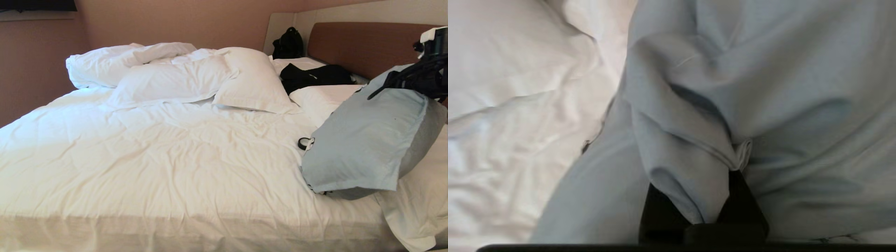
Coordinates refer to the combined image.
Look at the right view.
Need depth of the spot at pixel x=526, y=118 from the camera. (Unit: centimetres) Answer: Roughly 45.2 centimetres from the viewpoint.
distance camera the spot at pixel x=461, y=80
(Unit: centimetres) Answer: 42.5 centimetres or so.
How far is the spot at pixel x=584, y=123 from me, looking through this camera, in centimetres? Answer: It's roughly 42.5 centimetres from the lens.
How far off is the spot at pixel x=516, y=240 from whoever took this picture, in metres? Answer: Its depth is about 0.357 metres.
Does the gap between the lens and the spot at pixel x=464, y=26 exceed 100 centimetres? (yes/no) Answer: no
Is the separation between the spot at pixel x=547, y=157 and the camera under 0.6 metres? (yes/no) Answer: yes
